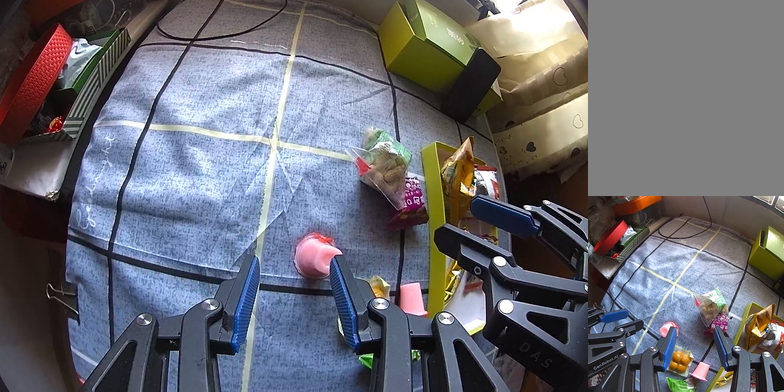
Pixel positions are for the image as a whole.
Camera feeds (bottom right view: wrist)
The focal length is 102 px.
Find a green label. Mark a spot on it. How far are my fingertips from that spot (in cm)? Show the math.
Where the fingertips would meet: pixel (695, 330), depth: about 12.9 cm
Green label: pixel (719, 299), depth: about 21.6 cm
Ahead = object depth - fingertip depth = 21.6 - 12.9 = 8.7 cm
Right of the fingertips: about 5.2 cm
Down from the fingertips: about -4.2 cm
Distance = sqrt(ahead^2 + right^2 + down^2) = sqrt(8.7^2 + 5.2^2 + (-4.2)^2) = 11.0 cm
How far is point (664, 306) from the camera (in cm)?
27.0
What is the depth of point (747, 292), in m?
0.28
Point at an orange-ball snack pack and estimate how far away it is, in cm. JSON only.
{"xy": [679, 360], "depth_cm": 21.4}
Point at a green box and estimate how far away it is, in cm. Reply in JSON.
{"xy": [769, 255], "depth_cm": 23.1}
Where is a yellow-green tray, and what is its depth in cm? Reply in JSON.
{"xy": [740, 327], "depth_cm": 23.6}
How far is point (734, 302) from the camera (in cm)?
27.3
